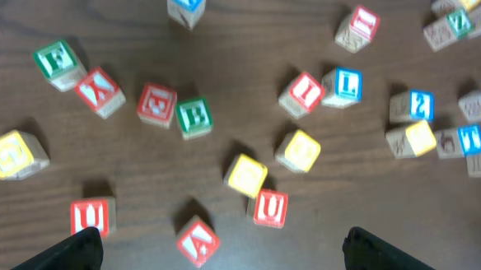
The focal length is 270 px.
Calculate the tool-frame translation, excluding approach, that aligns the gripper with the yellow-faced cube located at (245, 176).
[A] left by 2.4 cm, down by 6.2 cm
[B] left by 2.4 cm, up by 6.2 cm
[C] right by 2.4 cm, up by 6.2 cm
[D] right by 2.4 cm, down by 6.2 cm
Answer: [D]
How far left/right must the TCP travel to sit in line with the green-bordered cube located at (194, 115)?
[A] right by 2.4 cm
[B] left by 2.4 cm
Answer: [B]
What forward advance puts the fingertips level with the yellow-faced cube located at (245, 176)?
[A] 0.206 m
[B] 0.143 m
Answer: [B]
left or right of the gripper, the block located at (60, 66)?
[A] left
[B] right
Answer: [A]
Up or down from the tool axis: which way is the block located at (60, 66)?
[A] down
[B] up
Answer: [B]
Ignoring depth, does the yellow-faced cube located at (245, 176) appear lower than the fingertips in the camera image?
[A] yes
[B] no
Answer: [B]
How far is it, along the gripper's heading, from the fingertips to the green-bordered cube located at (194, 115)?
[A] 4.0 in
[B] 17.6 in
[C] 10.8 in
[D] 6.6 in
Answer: [D]
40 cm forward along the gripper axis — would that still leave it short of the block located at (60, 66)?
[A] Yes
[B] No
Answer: [B]
